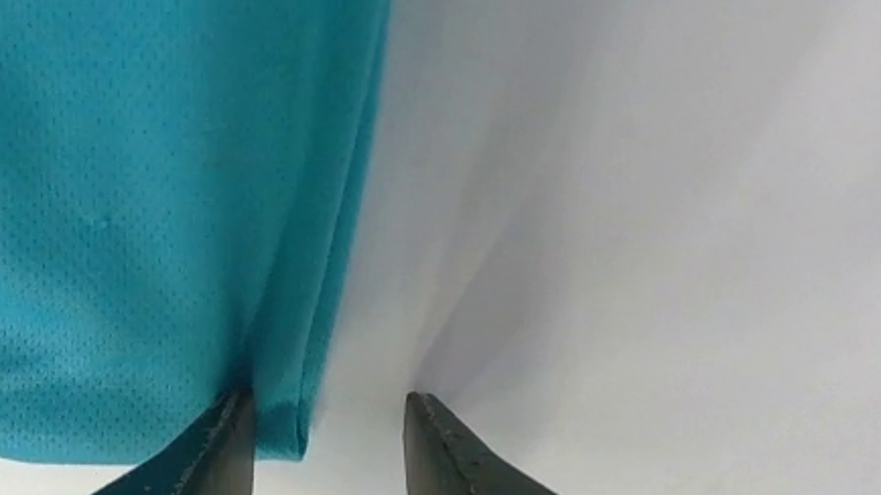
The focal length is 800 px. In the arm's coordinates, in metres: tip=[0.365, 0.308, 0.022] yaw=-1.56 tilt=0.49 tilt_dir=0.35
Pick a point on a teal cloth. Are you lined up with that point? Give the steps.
Teal cloth: pixel (25, 88)
Going straight down, the gripper lands at: (337, 387)
Offset right in the image: about -0.046 m
Offset up in the image: about 0.059 m
Image right, in the arm's axes = (cos(yaw), sin(yaw)) = (cos(-1.56), sin(-1.56)) = (0.011, -1.000)
Image up, in the arm's axes = (-sin(yaw), cos(yaw)) = (1.000, 0.011)
Move = offset right * image right + offset up * image up = -0.046 * (0.011, -1.000) + 0.059 * (1.000, 0.011) = (0.058, 0.047) m
New position = tip + move = (0.365, 0.308) + (0.058, 0.047) = (0.423, 0.355) m
Length of the move = sqrt(0.058^2 + 0.047^2) = 0.075 m
Lined up (within 0.02 m)? 0.075 >= 0.02, so no
